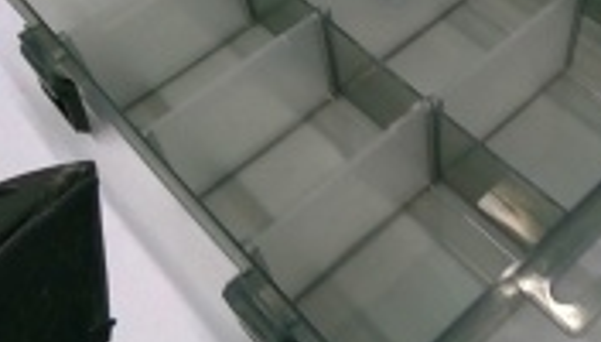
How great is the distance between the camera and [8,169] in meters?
0.26

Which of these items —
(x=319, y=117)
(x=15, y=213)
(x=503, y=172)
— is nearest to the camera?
(x=15, y=213)

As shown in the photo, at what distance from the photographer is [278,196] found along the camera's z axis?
23.9cm

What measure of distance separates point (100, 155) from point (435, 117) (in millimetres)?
119

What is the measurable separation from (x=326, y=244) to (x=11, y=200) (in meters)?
0.14

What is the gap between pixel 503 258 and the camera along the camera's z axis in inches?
8.42

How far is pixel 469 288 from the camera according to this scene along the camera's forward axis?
21.1cm

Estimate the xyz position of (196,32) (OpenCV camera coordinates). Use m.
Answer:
(-0.036, -0.049, 0.264)

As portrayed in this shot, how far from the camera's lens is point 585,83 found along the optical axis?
9.41 inches

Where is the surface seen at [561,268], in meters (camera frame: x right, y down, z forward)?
(0.063, 0.023, 0.173)

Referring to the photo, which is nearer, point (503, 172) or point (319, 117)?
point (503, 172)

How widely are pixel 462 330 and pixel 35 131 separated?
0.569ft

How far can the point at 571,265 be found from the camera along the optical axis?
17.4 centimetres

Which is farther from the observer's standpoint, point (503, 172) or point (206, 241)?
point (206, 241)

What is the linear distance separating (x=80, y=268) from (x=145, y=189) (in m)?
0.17

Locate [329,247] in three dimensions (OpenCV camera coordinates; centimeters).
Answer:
(0.9, 2.2, 21.3)

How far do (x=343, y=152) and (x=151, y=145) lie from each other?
65 mm

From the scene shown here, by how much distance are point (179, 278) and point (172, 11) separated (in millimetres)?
88

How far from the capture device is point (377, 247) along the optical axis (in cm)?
22.3

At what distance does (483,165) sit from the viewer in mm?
196

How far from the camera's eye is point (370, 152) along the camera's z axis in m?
0.19

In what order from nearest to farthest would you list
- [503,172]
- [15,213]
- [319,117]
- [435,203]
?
[15,213] < [503,172] < [435,203] < [319,117]
